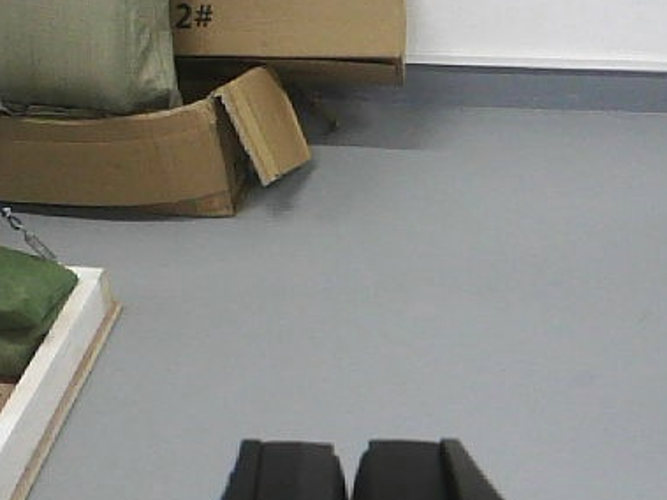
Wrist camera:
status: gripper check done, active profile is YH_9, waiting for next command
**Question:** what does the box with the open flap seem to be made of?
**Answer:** it looks like it's made of brown cardboard.

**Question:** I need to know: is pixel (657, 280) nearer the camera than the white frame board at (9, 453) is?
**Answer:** No.

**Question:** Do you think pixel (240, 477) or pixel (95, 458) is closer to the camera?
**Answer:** Pixel (240, 477).

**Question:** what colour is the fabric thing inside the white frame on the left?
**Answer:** dark green

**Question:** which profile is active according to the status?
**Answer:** YH_9

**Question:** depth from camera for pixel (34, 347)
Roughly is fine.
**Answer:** 1.4 m.

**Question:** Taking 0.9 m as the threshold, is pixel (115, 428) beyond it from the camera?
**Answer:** Yes.

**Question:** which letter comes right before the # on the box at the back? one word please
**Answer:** none, it's a number: 2

